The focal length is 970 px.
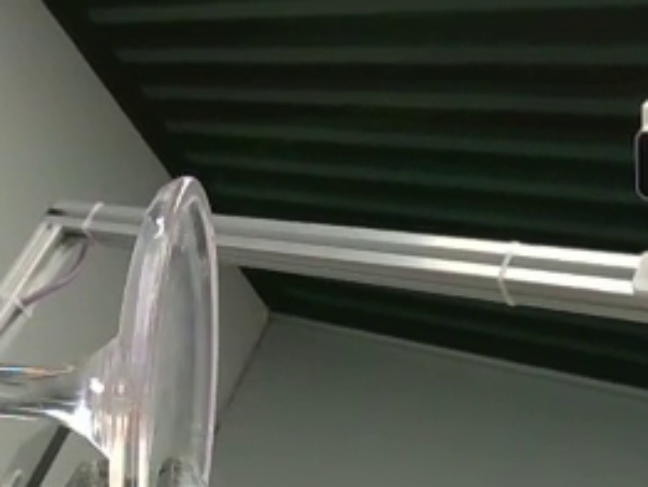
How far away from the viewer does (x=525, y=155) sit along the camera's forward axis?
2.06 meters

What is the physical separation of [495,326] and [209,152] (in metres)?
0.86

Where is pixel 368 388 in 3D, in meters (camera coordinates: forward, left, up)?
(2.686, -0.119, -0.402)

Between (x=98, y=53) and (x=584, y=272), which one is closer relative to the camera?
(x=584, y=272)

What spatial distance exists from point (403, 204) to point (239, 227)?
161.2cm

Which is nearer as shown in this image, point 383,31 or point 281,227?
point 281,227

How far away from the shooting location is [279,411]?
2.74 metres

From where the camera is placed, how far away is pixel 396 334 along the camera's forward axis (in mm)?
2742

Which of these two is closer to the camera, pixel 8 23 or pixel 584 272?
pixel 584 272

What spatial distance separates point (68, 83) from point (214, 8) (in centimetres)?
47.0

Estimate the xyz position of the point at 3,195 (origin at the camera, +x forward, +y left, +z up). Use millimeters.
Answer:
(2178, 741, 114)

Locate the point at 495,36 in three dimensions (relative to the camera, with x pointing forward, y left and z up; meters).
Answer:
(1.865, -0.309, 0.378)

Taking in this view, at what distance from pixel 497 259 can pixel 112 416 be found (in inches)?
18.94

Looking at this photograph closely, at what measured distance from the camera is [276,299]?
2.91 metres

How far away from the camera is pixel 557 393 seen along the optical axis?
246.9 cm

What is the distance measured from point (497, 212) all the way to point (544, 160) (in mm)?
175

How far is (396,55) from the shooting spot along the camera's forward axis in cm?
196.1

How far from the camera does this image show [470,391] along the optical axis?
2.56m

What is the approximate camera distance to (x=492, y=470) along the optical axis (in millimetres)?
2392

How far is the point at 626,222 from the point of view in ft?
6.74

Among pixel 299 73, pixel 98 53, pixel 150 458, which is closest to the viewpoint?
pixel 150 458

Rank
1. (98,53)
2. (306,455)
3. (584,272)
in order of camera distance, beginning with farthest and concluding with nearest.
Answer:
(306,455) > (98,53) > (584,272)

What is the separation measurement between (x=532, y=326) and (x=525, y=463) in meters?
0.34
